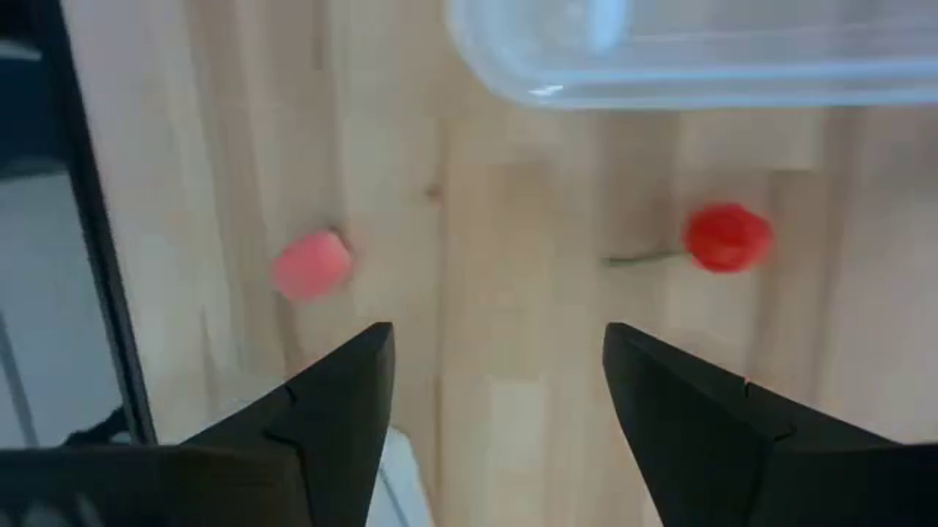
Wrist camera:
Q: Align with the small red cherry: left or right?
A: right
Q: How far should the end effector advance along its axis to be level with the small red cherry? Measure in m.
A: approx. 0.064 metres
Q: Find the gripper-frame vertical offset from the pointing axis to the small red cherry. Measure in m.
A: 0.005 metres up
